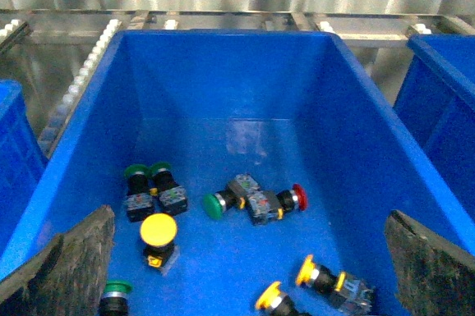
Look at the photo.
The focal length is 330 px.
The lateral offset of the red button @ x=297, y=198 from the gripper fingertips is 107 mm to the right.
To be level with the red button @ x=297, y=198, the gripper must still advance 281 mm.
